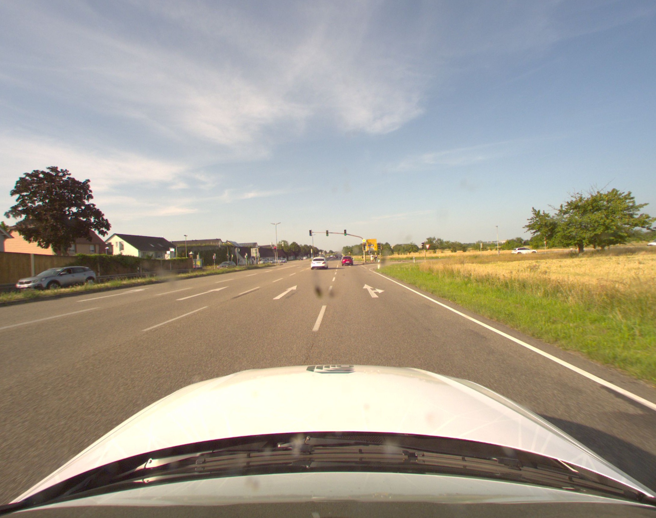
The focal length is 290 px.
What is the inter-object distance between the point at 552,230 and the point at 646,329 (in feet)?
120

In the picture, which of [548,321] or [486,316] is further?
[486,316]

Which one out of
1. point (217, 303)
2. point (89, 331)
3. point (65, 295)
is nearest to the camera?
point (89, 331)

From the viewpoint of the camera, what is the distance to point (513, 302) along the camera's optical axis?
8.11 metres

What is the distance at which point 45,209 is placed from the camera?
1090 inches

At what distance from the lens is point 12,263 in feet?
68.6

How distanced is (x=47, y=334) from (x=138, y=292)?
783 cm

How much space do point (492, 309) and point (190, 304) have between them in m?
9.07

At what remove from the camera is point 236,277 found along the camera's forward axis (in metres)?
22.7

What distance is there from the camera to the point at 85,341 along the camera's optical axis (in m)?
5.51

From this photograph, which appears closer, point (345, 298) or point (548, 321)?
point (548, 321)

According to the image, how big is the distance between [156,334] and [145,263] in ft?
114

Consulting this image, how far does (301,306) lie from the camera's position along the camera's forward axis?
8.80 m

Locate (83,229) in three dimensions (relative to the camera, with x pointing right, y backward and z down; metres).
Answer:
(-26.27, -30.89, -3.11)

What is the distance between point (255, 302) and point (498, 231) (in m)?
48.4

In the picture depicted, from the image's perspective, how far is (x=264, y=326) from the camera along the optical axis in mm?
6376

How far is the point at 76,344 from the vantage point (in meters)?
5.34

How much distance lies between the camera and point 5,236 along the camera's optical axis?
3856 centimetres

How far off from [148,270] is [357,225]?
3515 cm

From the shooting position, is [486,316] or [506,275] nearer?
[486,316]

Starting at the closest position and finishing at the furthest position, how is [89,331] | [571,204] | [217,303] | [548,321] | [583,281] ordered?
[548,321] < [89,331] < [583,281] < [217,303] < [571,204]

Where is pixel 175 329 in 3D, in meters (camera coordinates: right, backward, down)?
(-3.30, -6.24, 1.50)

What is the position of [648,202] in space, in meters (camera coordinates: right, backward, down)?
(30.96, -28.16, -5.39)
